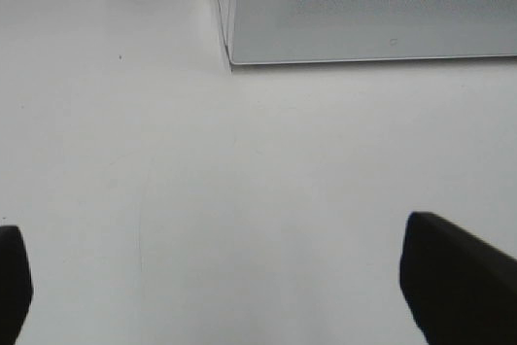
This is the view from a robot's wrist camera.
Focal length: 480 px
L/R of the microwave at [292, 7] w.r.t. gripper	right
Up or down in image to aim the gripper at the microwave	up
